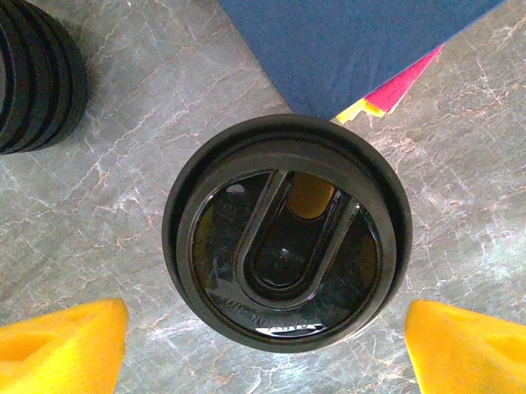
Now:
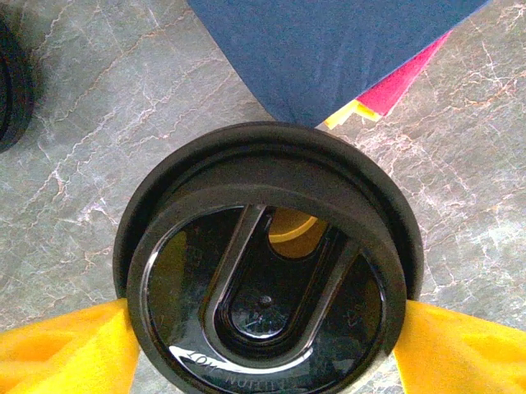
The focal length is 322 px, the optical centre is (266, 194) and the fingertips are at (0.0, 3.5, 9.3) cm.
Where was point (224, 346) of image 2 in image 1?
[250, 289]
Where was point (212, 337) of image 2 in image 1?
[241, 280]
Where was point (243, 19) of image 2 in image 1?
[273, 32]
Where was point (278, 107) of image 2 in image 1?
[299, 103]
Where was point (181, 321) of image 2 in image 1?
[216, 267]
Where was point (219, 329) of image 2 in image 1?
[246, 274]
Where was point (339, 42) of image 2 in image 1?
[351, 51]
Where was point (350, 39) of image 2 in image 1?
[360, 49]
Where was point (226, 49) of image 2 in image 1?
[259, 55]
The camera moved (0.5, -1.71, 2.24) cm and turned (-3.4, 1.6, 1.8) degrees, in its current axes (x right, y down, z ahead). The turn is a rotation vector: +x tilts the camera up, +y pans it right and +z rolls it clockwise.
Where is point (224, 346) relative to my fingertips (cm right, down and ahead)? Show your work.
In image 1: (250, 289)
Lens distortion: small
With the camera's turn undone = (250, 289) rotated by (3.4, -1.6, -1.8) degrees = (244, 269)
Shift in y = 269 - 346 = -77 px
Pixels from centre = 269 - 194 = 75 px
Depth = (focal length · move down - pixels from centre · move ahead) / shift = (322 · (-1.71) - 75 · 2.24) / (-77) = (-550.62 - 168) / (-77) = -718.62 / (-77) = 9.3 cm
Right of the camera = (x - centre x) · depth / focal length = (224 - 266) · 9.3 / 322 = -1.2 cm
Down from the camera = (y - centre y) · depth / focal length = (346 - 194) · 9.3 / 322 = 4.4 cm
Offset = (right, down, depth) - fingertips = (-1.2, 4.4, 9.3) - (0.0, 3.5, 9.3) = (-1.2, 0.9, 0.0) cm
Would the fingertips close on that exact spot? yes
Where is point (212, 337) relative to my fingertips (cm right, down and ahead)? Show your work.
In image 1: (241, 280)
Lens distortion: small
With the camera's turn undone = (241, 280) rotated by (3.4, -1.6, -1.8) degrees = (235, 261)
Shift in y = 261 - 337 = -76 px
Pixels from centre = 261 - 194 = 67 px
Depth = (focal length · move down - pixels from centre · move ahead) / shift = (322 · (-1.71) - 67 · 2.24) / (-76) = (-550.62 - 150.08) / (-76) = -700.7 / (-76) = 9.2 cm
Right of the camera = (x - centre x) · depth / focal length = (212 - 266) · 9.2 / 322 = -1.5 cm
Down from the camera = (y - centre y) · depth / focal length = (337 - 194) · 9.2 / 322 = 4.1 cm
Offset = (right, down, depth) - fingertips = (-1.5, 4.1, 9.2) - (0.0, 3.5, 9.3) = (-1.5, 0.6, -0.1) cm
Would the fingertips close on that exact spot? yes
